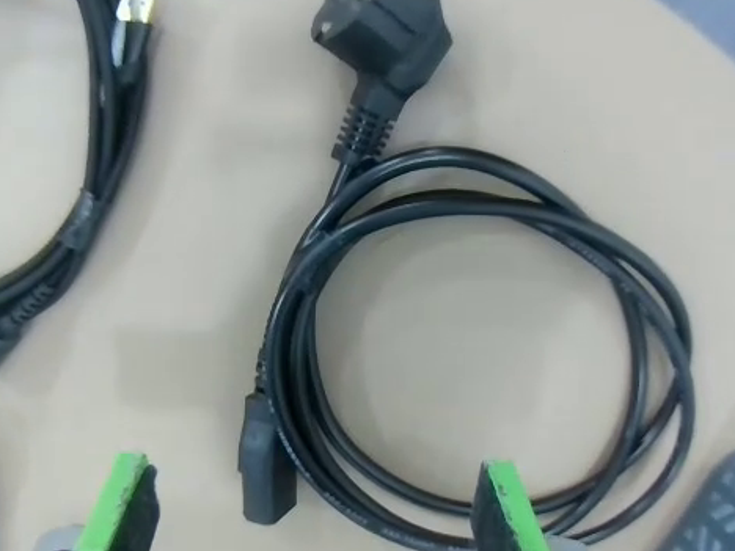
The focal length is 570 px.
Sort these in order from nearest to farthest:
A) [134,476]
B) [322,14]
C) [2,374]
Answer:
[134,476], [322,14], [2,374]

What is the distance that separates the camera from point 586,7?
7.24 inches

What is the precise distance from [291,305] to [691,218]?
0.155 meters

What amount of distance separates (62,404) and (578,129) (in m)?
0.221

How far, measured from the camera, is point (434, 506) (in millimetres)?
205

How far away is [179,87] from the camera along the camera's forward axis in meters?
0.183

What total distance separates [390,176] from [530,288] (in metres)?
0.066

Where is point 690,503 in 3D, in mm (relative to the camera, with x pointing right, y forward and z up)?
(149, 217, -102)

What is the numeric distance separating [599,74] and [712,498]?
0.186m

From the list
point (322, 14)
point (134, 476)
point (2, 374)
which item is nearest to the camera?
point (134, 476)

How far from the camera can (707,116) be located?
191 millimetres

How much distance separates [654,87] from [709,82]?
2.8 cm

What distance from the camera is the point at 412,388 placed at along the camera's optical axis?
0.664 ft

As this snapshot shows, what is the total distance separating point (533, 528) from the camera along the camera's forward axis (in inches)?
4.00

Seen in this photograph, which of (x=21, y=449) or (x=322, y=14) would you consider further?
(x=21, y=449)

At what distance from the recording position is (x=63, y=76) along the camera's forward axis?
0.590ft

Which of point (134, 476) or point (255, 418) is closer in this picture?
point (134, 476)

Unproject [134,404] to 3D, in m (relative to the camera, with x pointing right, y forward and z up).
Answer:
(-0.088, 0.199, -0.048)

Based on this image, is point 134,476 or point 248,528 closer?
point 134,476

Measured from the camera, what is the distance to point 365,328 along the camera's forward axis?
7.81 inches

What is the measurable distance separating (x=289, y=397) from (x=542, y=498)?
0.113 m

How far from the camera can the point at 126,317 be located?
194mm

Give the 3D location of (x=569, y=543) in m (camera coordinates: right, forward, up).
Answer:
(0.039, 0.097, -0.051)
